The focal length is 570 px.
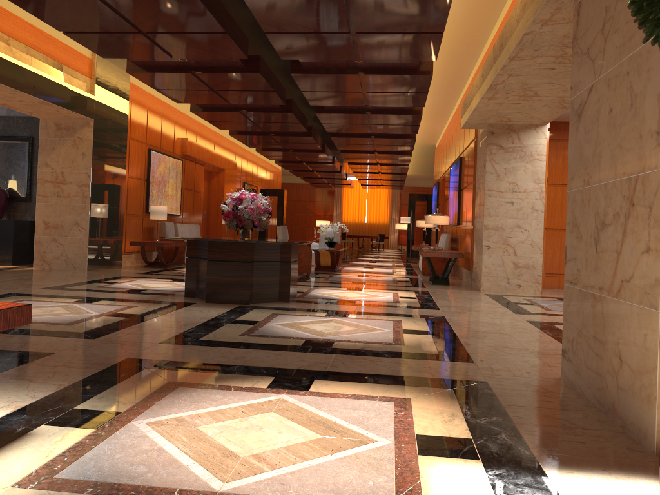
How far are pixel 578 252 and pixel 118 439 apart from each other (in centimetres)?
269

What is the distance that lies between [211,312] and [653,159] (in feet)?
14.6

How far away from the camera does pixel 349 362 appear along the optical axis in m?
3.85

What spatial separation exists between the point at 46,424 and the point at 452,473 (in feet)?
5.61

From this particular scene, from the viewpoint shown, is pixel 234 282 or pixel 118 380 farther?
pixel 234 282

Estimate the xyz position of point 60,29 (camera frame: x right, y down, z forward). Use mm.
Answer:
(-3372, -2448, 7156)

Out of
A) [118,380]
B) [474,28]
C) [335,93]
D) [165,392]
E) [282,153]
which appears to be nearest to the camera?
[165,392]

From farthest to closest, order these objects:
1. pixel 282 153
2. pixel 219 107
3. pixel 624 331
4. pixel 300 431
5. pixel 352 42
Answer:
1. pixel 282 153
2. pixel 219 107
3. pixel 352 42
4. pixel 624 331
5. pixel 300 431

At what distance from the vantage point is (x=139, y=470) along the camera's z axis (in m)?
2.03

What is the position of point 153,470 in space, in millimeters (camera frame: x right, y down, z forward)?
(-630, 877, 2041)

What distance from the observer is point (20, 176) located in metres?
11.6

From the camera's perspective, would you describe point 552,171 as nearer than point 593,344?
No

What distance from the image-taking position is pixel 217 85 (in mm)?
9669

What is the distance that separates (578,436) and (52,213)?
10015 mm

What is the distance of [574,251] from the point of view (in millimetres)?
3501

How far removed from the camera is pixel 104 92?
34.9 ft

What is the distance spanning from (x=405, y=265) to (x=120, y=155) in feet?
28.0

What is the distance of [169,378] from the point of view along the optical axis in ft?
10.7

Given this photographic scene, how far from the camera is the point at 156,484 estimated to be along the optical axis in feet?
6.33

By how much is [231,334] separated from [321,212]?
97.5 ft

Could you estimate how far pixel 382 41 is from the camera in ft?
23.4

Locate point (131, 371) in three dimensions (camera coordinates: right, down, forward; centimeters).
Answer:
(-118, 87, 339)

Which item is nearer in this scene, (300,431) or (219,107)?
(300,431)
